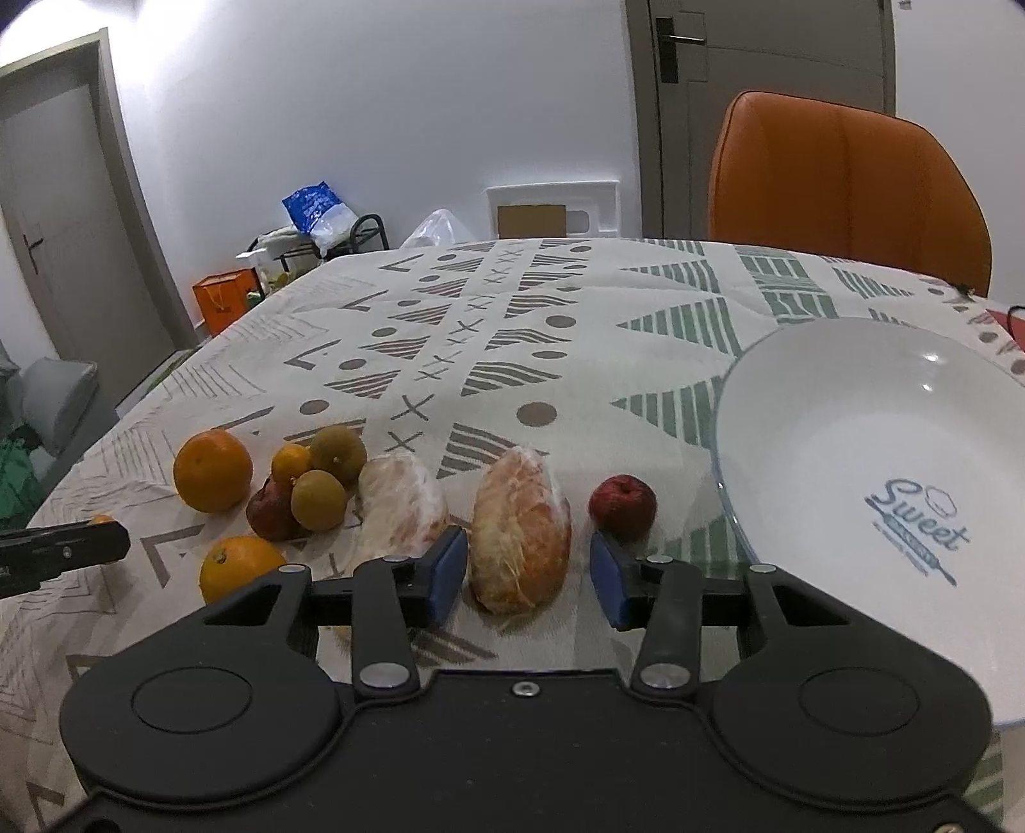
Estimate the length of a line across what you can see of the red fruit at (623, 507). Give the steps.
Real size ≈ 2.4 cm
Edges: (595, 489), (651, 524)
Size in pixels = √((651 - 595)² + (524 - 489)²) = 66 px
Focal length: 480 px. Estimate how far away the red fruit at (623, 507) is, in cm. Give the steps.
Depth = focal length × real size / size in pixels = 480 × 2.4 / 66 = 17.5 cm
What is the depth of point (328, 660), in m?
0.140
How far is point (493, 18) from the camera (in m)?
1.149
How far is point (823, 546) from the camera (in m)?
0.149
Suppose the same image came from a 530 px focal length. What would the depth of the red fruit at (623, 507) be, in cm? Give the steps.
Depth = focal length × real size / size in pixels = 530 × 2.4 / 66 = 19.3 cm
